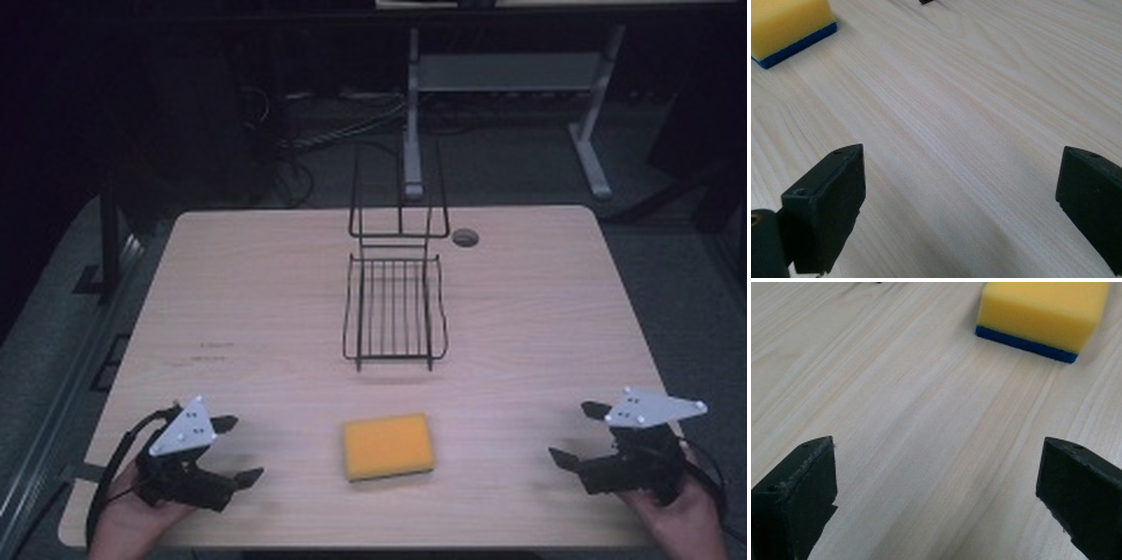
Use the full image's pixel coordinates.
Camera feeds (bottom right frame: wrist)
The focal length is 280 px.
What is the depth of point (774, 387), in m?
0.184
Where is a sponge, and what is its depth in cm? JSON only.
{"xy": [1044, 316], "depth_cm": 16.3}
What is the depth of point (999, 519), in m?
0.137
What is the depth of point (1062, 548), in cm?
13.0
